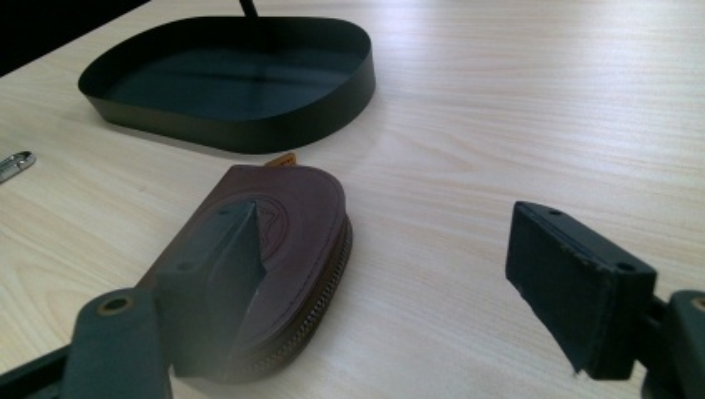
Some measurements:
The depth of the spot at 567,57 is 27.5 centimeters.
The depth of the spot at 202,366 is 7.3 centimeters.
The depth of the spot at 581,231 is 7.7 centimeters.
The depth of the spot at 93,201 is 25.4 centimeters.
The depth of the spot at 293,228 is 17.0 centimeters.
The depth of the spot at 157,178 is 25.9 centimeters.
